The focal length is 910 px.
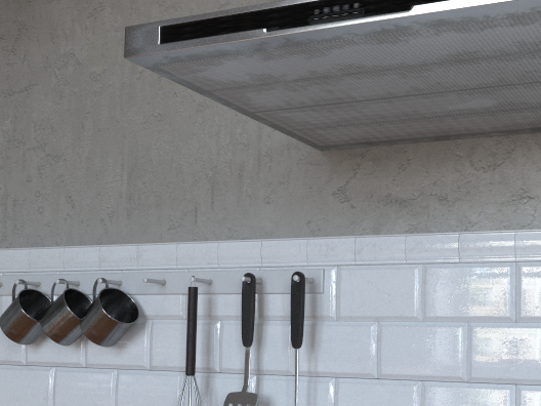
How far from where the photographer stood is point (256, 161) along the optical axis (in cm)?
211

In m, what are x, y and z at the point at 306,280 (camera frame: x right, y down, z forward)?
(0.08, 0.16, 1.92)

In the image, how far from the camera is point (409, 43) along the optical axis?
1.30 meters

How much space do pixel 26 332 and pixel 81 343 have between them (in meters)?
0.13

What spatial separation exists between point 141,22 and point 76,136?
1.11 ft

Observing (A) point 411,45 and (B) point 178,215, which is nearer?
(A) point 411,45

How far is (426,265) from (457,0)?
2.55 feet

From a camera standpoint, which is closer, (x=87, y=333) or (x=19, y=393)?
(x=87, y=333)

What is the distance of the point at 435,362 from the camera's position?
5.89 ft

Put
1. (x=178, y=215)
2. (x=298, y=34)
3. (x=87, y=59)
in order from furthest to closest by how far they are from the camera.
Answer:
(x=87, y=59) → (x=178, y=215) → (x=298, y=34)

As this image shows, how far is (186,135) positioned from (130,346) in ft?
1.71

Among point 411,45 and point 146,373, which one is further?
point 146,373

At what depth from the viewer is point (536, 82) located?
1476 millimetres

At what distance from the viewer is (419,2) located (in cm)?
120

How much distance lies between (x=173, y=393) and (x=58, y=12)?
3.53ft

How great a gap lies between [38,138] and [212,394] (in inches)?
34.4

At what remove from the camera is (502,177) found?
1.83 metres

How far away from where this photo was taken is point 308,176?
204cm

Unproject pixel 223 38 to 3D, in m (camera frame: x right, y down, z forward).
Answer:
(-0.07, -0.24, 1.33)

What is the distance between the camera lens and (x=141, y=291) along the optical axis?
2.15 meters

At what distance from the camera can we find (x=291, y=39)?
4.29 feet

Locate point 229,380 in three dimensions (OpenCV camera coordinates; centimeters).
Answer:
(-9, 40, 201)

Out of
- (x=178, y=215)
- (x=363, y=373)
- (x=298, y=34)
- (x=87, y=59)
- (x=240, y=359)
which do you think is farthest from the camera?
(x=87, y=59)
